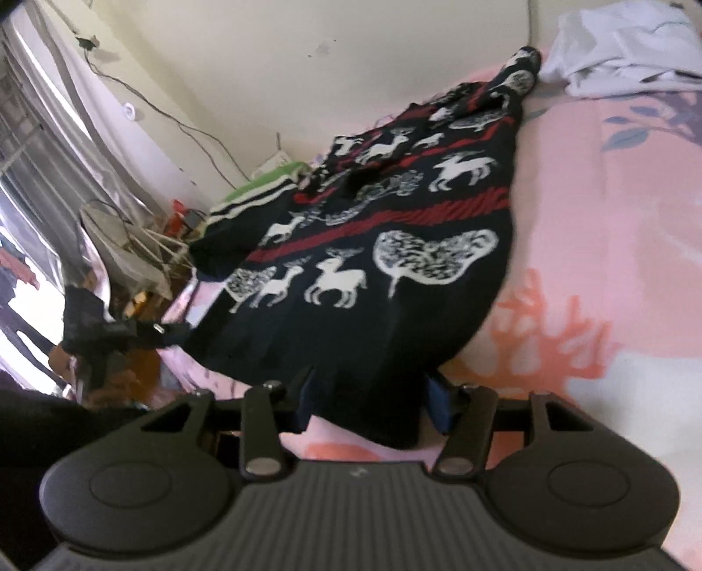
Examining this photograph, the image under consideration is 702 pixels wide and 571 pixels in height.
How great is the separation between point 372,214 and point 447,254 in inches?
4.69

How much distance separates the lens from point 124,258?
0.817 m

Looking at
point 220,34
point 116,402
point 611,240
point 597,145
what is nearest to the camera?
point 611,240

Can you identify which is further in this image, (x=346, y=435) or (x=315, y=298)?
(x=315, y=298)

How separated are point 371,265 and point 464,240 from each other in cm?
7.3

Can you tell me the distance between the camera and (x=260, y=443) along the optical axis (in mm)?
65

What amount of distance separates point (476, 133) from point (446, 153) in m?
0.040

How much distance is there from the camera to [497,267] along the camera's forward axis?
0.169 metres

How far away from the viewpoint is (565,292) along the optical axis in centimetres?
13.6

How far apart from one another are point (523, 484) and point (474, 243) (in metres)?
0.158

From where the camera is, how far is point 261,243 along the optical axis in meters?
0.447

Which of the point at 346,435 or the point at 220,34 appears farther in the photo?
the point at 220,34

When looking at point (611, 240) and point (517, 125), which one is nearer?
point (611, 240)

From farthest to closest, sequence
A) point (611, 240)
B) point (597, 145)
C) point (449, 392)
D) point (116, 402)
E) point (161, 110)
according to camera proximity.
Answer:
1. point (161, 110)
2. point (116, 402)
3. point (597, 145)
4. point (611, 240)
5. point (449, 392)

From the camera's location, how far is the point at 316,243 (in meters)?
0.338

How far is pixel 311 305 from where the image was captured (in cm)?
26.0

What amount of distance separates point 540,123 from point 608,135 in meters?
0.087

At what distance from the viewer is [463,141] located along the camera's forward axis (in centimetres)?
28.4

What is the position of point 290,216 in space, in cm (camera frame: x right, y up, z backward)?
(-10.1, 11.6, -44.8)

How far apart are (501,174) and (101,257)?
121.0cm

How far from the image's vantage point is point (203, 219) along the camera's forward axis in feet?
3.205

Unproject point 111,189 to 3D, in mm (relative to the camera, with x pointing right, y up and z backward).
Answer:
(-1036, 450, -1018)

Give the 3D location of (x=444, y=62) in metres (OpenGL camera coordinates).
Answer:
(0.150, 0.428, -0.473)
